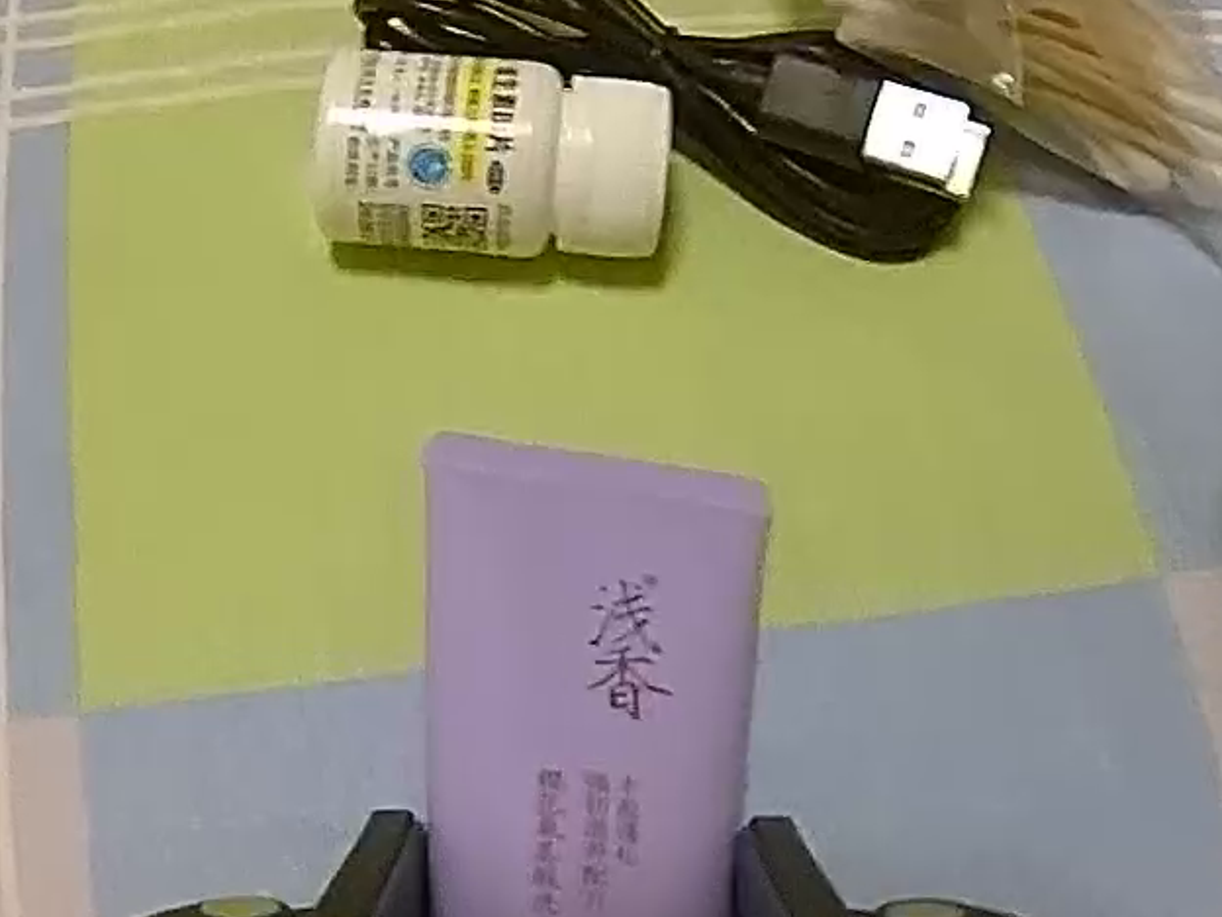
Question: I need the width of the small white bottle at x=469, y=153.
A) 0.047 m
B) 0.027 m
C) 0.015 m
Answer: B)

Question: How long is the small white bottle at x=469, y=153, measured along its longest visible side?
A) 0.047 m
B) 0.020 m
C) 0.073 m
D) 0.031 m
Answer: A)

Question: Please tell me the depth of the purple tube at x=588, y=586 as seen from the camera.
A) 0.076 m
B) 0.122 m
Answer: B)

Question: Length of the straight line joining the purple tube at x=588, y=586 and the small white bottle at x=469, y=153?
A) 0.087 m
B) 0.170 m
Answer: A)

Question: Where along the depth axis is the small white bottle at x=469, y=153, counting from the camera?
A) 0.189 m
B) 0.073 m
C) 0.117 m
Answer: A)

